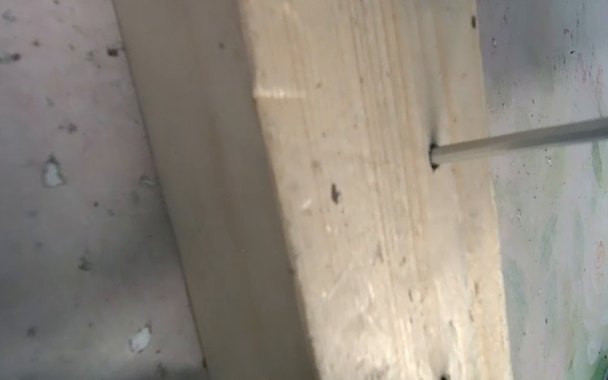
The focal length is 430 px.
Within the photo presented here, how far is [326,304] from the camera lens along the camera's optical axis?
2.99 inches

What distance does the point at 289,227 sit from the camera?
0.234 feet

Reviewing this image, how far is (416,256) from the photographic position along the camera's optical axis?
95 mm

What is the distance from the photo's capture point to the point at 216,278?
90 millimetres

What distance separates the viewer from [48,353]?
0.082 metres

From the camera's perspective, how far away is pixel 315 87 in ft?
0.249

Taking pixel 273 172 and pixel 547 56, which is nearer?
pixel 273 172

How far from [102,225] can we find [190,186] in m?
0.019

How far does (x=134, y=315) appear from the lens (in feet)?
0.303

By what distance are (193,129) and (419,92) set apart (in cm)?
5.1

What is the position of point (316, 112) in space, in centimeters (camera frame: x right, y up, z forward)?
(0.2, 1.3, 7.6)

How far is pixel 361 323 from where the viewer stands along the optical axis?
0.270 ft

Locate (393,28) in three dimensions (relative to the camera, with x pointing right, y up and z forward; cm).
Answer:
(1.9, 3.2, 9.1)

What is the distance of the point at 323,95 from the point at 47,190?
5.3cm

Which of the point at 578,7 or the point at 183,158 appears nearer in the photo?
the point at 183,158

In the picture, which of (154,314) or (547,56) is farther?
(547,56)

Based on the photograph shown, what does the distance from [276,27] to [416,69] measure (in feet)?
0.132

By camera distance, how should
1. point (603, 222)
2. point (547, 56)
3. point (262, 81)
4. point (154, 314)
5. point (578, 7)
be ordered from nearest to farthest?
point (262, 81)
point (154, 314)
point (547, 56)
point (578, 7)
point (603, 222)

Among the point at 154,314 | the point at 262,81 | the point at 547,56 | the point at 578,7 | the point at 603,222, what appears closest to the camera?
the point at 262,81

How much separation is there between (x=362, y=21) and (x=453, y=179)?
45mm

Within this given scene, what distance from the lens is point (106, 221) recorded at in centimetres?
8.9

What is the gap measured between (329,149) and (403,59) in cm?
3.1

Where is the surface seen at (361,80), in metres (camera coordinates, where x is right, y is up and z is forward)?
(0.011, 0.020, 0.084)
